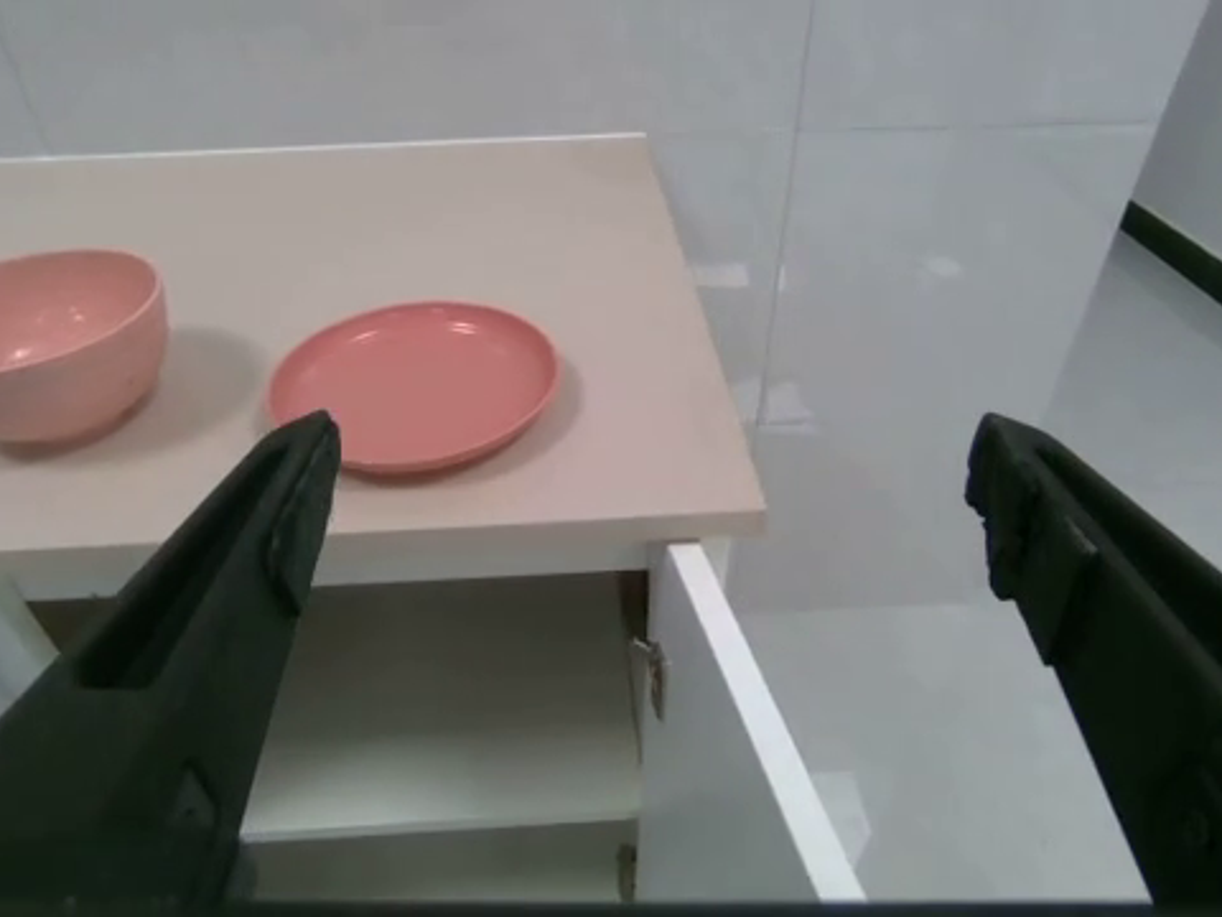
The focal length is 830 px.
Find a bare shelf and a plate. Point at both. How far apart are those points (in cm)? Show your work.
Bare shelf: pixel (439, 750), depth ≈ 70.5 cm
Plate: pixel (416, 383), depth ≈ 50.9 cm
Offset across the image ≈ 29.5 cm
Depth offset = 70.5 − 50.9 = 19.6 cm
Total distance = √(offset across the image² + depth offset²) = √(29.5² + 19.6²) = 35.4 cm
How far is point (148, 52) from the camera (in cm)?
81.1
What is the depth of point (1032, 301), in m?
1.050
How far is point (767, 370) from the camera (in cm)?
110.1
